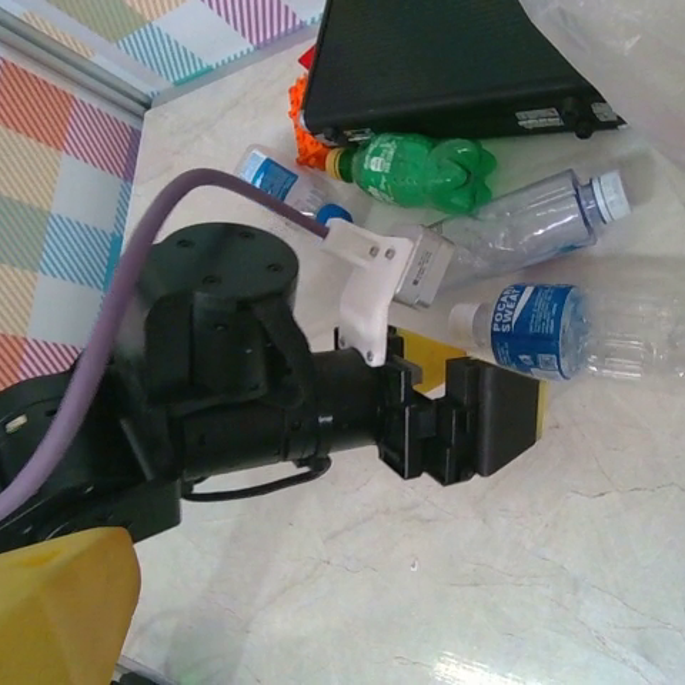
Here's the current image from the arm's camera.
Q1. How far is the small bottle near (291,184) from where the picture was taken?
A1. 51.9 centimeters.

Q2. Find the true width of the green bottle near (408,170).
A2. 5.7 centimeters.

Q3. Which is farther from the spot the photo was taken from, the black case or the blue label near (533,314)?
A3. The black case.

